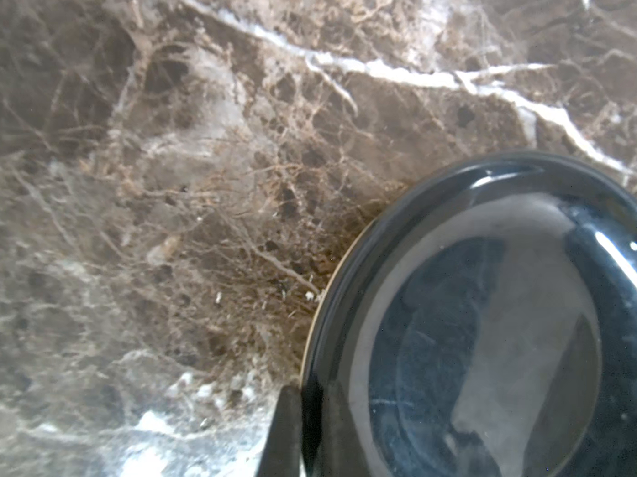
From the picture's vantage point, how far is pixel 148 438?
10.5 centimetres

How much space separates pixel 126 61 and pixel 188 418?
118 millimetres

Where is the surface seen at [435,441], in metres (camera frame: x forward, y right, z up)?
(0.117, 0.043, -0.070)

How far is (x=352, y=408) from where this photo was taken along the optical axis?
108 millimetres

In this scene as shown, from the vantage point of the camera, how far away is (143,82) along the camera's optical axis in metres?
0.10

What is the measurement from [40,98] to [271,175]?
3.09 inches

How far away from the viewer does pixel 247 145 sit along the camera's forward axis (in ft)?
0.36

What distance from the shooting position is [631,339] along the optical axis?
0.13m

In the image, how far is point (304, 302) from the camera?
0.377 feet

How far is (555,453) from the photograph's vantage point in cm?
12.7

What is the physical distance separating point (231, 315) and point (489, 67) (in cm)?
14.0

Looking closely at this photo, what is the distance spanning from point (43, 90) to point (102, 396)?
9.7 cm

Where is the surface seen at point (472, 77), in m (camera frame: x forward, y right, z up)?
(0.127, 0.063, 0.062)

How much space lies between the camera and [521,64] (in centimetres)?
13.2

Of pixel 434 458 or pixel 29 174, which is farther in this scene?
pixel 434 458

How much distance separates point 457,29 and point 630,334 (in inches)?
5.30

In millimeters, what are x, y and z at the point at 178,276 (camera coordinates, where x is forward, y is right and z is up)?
(106, -49, -12)

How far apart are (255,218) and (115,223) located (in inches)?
1.84

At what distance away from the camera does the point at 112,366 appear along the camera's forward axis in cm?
10.3
